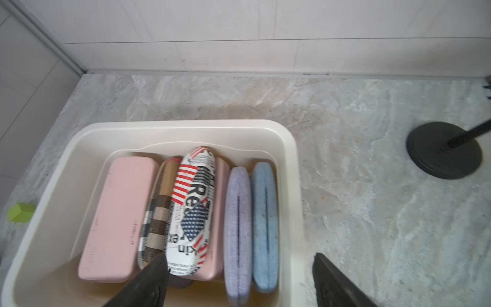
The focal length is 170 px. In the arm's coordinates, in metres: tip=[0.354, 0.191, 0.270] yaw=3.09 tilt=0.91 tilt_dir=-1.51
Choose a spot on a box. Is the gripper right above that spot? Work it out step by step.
Box: pixel (43, 282)
Going straight down, the gripper lands at: (253, 255)
Offset right in the picture ~ -0.261 m
Offset up in the picture ~ -0.031 m
Picture right, in the arm's axes = (cos(yaw), sin(yaw)) = (cos(3.09), sin(3.09)) = (-0.999, 0.052)
Picture up, in the arm's axes = (-sin(yaw), cos(yaw)) = (-0.052, -0.999)
Move = offset right * picture right + offset up * picture up = -0.261 * (-0.999, 0.052) + (-0.031) * (-0.052, -0.999) = (0.262, 0.017) m
New position = tip + move = (0.354, 0.191) + (0.262, 0.017) = (0.616, 0.208) m
Distance to move = sqrt(0.262**2 + 0.017**2) = 0.263 m
Lined up (within 0.02 m)? 0.263 >= 0.02, so no
